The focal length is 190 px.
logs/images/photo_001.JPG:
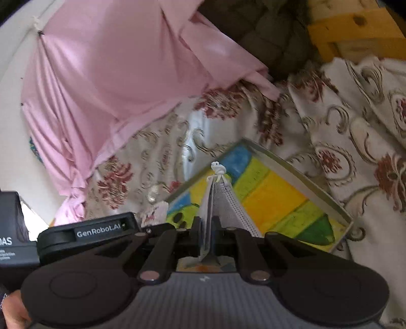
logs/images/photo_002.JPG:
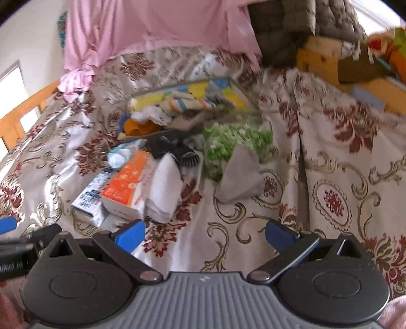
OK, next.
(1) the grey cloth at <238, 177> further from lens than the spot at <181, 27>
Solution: no
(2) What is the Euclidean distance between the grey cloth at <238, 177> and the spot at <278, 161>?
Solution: Roughly 10.6 centimeters.
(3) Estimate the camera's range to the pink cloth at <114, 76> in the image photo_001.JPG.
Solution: I'd say 67.9 centimeters.
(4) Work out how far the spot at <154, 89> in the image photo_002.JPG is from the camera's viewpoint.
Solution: Estimated at 58.0 centimeters.
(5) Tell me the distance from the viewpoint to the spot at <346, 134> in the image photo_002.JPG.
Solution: Around 28.7 centimeters.
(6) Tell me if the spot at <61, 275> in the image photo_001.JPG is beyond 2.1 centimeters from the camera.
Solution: yes
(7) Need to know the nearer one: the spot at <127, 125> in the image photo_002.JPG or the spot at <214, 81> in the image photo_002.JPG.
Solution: Pretty sure it's the spot at <127, 125> in the image photo_002.JPG.
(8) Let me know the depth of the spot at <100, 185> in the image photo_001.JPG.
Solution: Somewhere near 52.9 centimeters.
